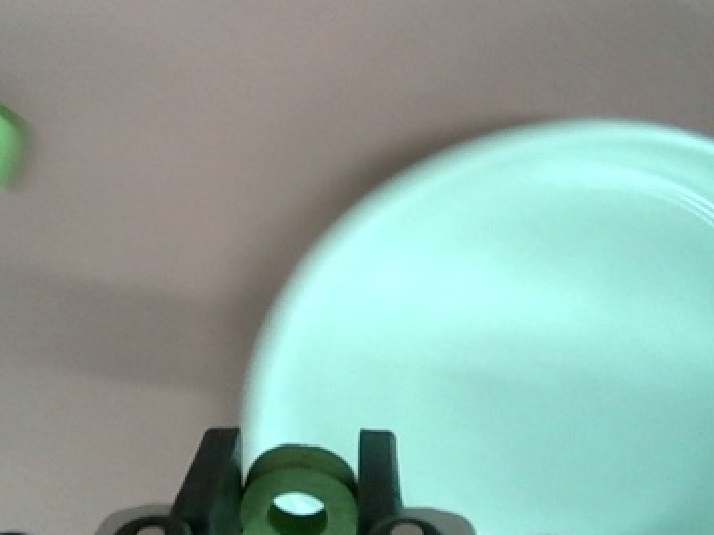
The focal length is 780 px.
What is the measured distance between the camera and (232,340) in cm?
25.8

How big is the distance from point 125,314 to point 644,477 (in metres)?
0.186

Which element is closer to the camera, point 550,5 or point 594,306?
point 550,5

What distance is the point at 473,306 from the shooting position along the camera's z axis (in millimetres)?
252

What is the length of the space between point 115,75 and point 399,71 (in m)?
0.084

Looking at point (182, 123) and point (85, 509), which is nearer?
point (182, 123)

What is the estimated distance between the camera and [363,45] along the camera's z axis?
0.226 metres

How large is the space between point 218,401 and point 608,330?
0.131 meters

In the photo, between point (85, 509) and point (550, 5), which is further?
point (85, 509)

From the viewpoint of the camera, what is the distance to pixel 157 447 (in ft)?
0.891

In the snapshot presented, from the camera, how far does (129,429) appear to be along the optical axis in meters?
0.269

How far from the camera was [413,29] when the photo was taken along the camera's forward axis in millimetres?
224

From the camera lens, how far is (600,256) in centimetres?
24.7

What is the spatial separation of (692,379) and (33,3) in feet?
0.786

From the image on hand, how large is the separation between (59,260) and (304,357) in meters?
0.084

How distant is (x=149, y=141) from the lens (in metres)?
0.234

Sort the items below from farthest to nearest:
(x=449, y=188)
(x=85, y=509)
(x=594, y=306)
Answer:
1. (x=85, y=509)
2. (x=594, y=306)
3. (x=449, y=188)

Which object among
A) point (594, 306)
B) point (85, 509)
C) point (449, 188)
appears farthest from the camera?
point (85, 509)

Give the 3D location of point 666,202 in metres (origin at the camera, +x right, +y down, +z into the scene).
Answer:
(0.096, -0.020, 0.240)

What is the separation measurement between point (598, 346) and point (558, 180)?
6.0 cm

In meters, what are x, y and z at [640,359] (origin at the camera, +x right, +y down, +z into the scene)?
(0.094, 0.030, 0.261)

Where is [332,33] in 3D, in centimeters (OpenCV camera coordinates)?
(-0.7, -6.9, 22.4)

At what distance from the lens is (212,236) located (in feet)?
0.804
